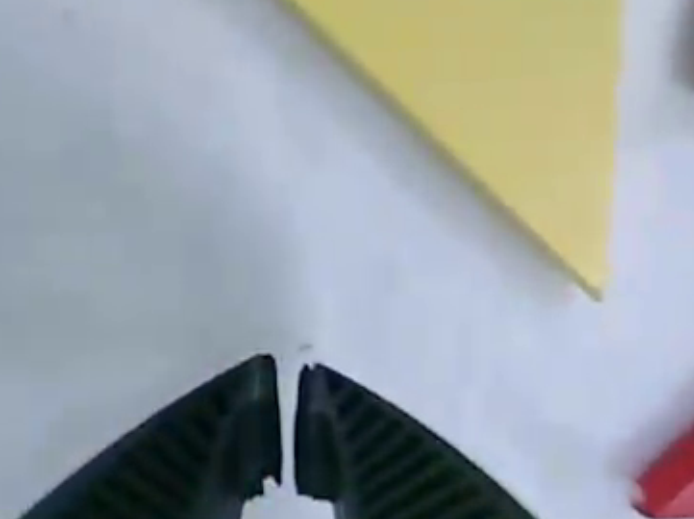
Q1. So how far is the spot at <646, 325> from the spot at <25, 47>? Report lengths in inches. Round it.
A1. 4 inches.

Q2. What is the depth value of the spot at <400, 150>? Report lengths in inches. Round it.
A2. 5 inches.

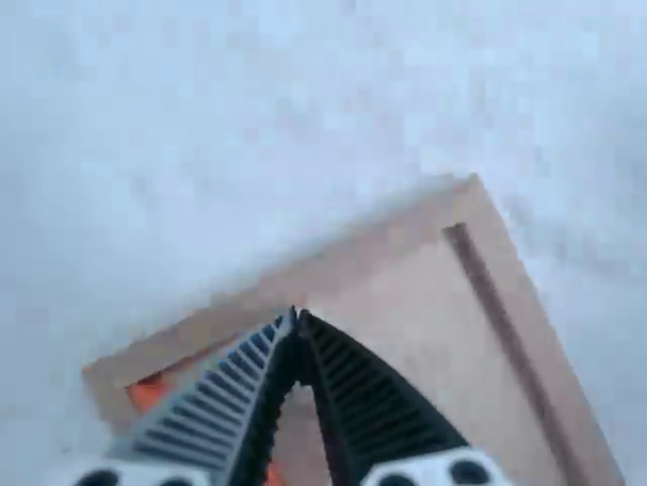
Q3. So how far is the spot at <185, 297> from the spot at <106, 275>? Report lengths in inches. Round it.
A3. 1 inch.

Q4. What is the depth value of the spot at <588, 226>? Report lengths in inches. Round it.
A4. 5 inches.

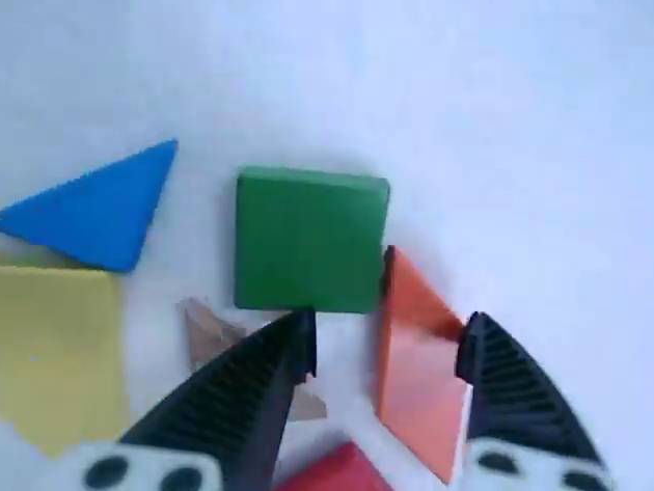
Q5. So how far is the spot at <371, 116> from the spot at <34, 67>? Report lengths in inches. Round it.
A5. 3 inches.

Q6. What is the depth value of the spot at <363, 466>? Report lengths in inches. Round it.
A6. 5 inches.

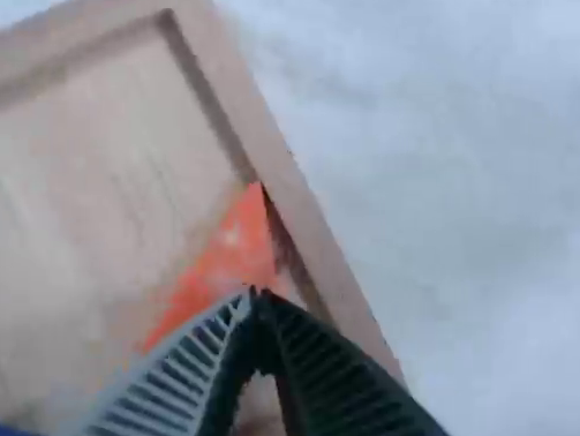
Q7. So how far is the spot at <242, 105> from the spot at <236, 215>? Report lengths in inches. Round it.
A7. 1 inch.

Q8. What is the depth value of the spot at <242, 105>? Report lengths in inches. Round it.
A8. 5 inches.

